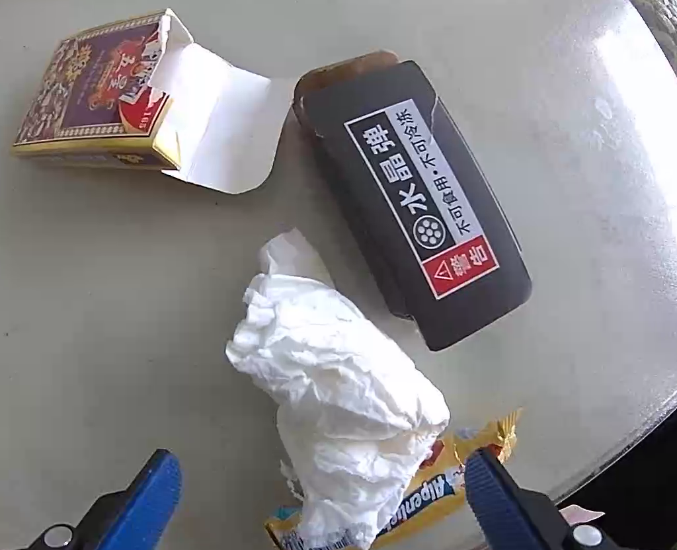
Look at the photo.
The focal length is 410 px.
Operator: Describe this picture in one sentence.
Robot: Two small cardboard boxes, a crumpled white tissue and a gold wrapper lie on a pale surface, with blue-padded gripper fingers at the bottom.
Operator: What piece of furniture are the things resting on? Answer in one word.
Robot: Table
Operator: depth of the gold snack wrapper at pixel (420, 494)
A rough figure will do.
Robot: In this image, the depth of the gold snack wrapper at pixel (420, 494) is roughly 0.13 m.
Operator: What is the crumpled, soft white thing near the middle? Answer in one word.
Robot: Tissue
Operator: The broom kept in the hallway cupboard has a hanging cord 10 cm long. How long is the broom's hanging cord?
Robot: The broom's hanging cord is 10 cm long.
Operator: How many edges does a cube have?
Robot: A cube has 12 edges.
